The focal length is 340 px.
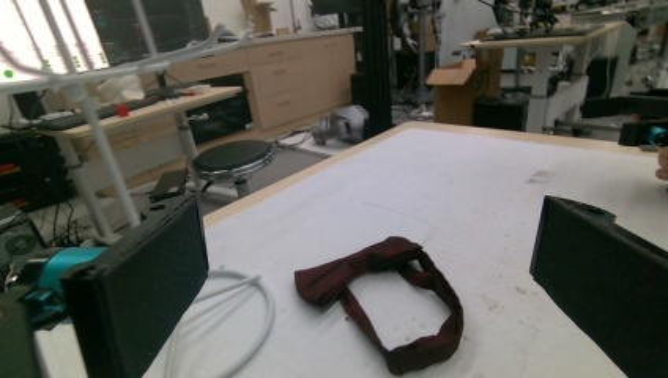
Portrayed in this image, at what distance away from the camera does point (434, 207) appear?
423mm

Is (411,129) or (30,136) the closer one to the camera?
(411,129)

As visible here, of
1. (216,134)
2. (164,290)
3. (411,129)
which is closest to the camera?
(164,290)

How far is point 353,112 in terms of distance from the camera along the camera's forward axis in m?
2.49

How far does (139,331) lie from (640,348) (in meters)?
0.09

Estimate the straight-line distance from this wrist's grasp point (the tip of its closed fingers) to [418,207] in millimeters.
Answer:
329

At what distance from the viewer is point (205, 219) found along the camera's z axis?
1.641 feet

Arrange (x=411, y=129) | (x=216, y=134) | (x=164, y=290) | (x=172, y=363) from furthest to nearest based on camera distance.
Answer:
(x=216, y=134)
(x=411, y=129)
(x=172, y=363)
(x=164, y=290)

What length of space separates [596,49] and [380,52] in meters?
1.85

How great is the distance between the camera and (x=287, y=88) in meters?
3.02

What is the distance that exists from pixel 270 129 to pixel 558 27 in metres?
2.16

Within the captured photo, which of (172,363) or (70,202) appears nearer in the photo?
(172,363)

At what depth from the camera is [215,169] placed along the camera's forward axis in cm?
122.1

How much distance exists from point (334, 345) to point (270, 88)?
2.87 m

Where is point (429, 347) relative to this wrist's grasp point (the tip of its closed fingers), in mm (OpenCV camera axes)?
(55, 100, 117)

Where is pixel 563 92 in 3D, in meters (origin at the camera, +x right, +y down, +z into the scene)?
(1.340, -0.568, 1.985)

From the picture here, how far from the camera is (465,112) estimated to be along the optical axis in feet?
7.36

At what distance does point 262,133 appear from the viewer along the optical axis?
297.6cm

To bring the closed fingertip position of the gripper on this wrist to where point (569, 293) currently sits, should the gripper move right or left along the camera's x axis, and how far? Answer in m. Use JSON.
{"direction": "right", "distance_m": 0.047}

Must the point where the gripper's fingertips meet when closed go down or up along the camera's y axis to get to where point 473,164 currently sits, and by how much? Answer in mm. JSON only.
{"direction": "up", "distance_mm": 45}

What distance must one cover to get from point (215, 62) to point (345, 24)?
1495 mm

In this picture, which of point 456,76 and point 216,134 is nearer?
point 456,76

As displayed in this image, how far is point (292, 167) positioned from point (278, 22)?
1.61 meters

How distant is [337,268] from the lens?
310mm

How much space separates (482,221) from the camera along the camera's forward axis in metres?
0.39

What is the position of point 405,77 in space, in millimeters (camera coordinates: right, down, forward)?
(756, -1178, 3617)

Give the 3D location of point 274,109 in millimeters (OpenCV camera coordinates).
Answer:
(-520, -698, 2997)
